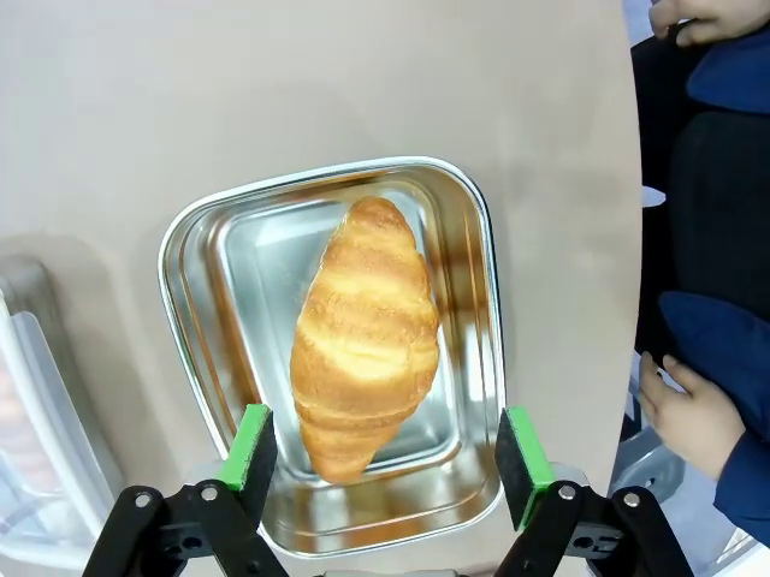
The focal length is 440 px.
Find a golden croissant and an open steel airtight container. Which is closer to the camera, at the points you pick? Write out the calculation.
Golden croissant: at (365, 337), depth ≈ 17.6 cm
Open steel airtight container: at (235, 281), depth ≈ 20.5 cm
Comparison: 17.6 < 20.5
Closer to the camera: golden croissant
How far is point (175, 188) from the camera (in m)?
0.191
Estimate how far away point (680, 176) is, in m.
0.294
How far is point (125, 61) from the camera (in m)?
0.168
